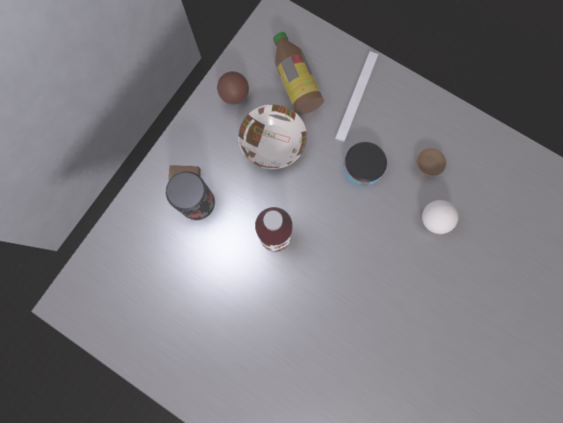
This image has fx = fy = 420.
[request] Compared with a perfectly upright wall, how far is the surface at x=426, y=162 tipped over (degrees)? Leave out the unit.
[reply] 90
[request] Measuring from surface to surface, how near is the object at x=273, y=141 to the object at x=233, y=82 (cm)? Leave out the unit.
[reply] 4
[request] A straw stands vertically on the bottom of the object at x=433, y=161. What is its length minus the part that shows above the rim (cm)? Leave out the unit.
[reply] 2
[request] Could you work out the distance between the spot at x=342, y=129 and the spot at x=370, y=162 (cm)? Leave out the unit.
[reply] 10
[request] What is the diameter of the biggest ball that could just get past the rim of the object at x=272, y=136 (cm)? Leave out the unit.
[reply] 14
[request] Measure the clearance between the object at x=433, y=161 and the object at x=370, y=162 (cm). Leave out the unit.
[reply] 6
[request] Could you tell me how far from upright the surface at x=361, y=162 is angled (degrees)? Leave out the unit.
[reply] 90
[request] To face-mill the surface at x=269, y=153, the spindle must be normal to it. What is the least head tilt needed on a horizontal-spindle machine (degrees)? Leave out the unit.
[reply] 89
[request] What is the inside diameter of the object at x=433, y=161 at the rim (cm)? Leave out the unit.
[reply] 6
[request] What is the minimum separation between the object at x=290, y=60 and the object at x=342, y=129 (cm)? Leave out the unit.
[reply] 5
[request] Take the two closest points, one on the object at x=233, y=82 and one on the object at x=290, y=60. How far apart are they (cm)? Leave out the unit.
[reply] 7
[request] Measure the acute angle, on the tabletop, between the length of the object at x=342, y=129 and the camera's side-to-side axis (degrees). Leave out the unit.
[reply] 68
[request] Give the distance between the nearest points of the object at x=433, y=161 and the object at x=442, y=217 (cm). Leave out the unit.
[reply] 5
